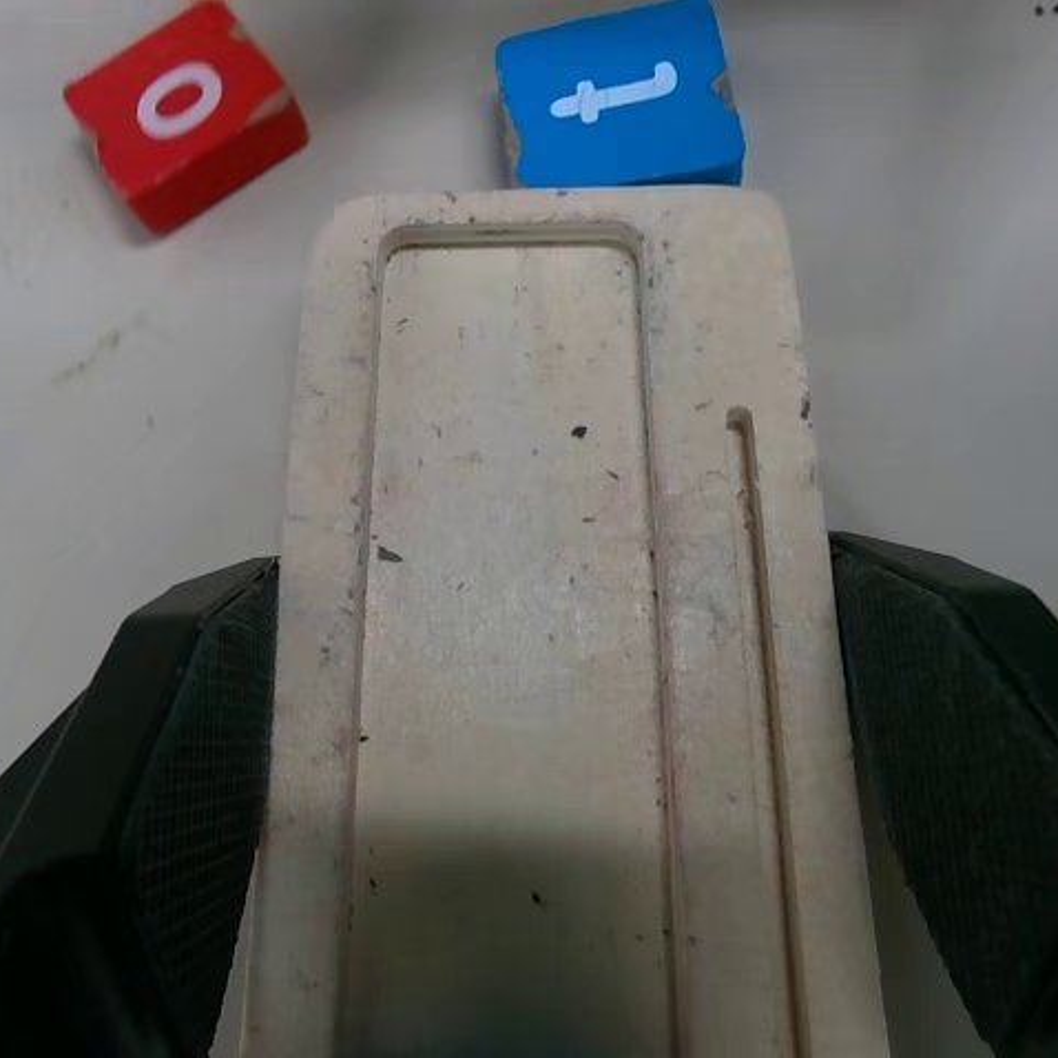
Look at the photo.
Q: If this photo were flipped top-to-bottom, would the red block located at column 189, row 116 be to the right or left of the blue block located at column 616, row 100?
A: left
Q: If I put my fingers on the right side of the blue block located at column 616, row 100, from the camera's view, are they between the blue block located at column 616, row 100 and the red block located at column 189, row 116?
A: no
